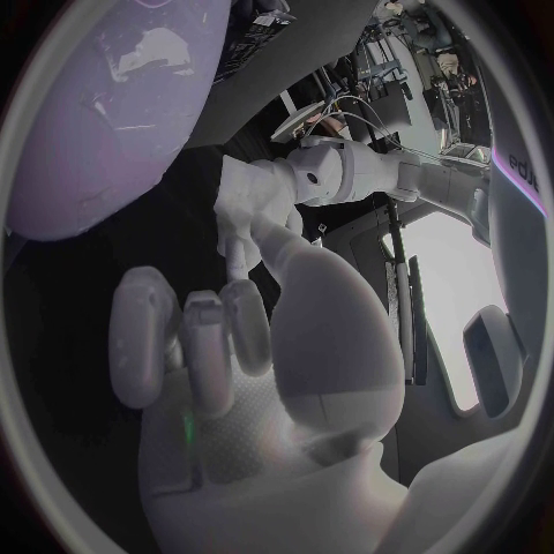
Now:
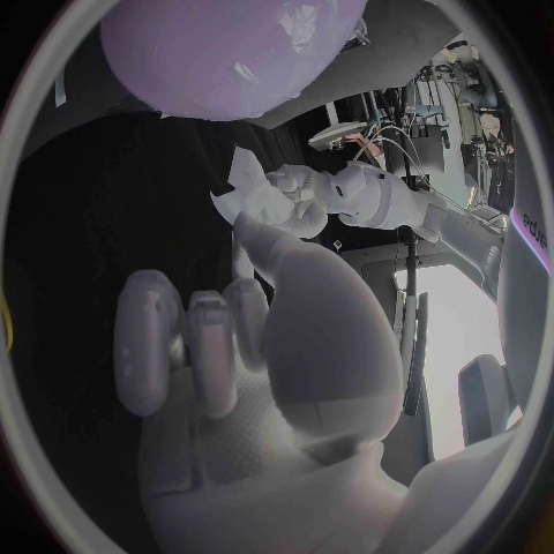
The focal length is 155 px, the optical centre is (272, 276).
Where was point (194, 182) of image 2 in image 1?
[162, 222]
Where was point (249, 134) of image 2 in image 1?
[210, 151]
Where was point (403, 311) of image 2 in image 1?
[395, 280]
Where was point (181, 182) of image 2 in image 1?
[149, 227]
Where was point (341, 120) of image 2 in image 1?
[298, 106]
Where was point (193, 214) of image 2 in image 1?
[167, 253]
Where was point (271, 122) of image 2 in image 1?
[223, 136]
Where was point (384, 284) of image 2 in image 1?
[372, 253]
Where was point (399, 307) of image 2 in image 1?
[391, 278]
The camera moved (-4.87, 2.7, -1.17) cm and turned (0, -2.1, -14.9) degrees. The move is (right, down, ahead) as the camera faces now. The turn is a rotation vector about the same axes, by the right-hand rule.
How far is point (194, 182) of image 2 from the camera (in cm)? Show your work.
Same point in image 1: (162, 222)
Lens distortion: too large to triangulate
Depth ≈ 58.5 cm
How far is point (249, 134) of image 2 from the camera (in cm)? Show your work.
Same point in image 1: (210, 151)
Lens distortion: too large to triangulate
Depth ≈ 97.1 cm
